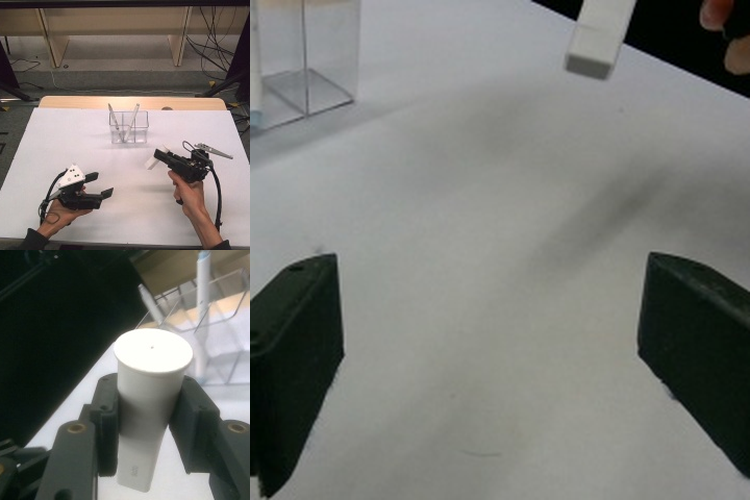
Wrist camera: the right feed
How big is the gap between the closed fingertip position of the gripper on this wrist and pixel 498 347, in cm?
8.4

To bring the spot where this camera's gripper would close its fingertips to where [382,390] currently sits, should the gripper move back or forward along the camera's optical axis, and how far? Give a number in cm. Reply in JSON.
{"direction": "forward", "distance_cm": 5.0}

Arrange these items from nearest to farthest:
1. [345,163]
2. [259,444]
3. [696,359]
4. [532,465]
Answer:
[259,444], [696,359], [532,465], [345,163]

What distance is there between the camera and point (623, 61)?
472mm

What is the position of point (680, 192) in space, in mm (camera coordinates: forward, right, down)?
(314, 119, -38)

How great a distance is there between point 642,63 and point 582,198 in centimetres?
27.2

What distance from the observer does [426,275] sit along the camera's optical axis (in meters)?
0.21

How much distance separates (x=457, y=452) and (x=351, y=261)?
0.320 ft

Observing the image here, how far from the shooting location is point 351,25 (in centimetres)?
26.2

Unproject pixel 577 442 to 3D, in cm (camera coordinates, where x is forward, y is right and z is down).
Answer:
(17.0, 2.8, 7.1)

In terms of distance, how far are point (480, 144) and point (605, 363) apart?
16.6 cm

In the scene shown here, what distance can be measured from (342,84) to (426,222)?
0.12 m

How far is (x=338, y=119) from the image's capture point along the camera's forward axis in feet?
0.93

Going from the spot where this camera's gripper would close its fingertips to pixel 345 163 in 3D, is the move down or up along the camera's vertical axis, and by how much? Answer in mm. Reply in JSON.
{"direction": "up", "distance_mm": 57}

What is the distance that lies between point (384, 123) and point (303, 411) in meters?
0.25

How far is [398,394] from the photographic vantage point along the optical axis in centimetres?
16.5

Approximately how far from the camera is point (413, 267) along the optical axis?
0.691ft

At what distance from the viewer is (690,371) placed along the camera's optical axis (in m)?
0.09

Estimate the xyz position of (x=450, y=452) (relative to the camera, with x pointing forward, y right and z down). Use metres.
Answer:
(0.155, -0.017, 0.070)

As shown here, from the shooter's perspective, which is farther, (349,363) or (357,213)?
(357,213)

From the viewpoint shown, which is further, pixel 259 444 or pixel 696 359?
pixel 696 359

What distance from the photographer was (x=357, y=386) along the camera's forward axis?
6.41 inches

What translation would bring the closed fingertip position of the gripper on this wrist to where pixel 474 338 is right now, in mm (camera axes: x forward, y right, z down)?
(77, -10, 30)

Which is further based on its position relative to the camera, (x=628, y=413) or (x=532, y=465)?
(x=628, y=413)

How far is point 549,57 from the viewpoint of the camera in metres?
0.44

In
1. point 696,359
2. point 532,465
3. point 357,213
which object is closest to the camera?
point 696,359

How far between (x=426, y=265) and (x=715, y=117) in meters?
0.33
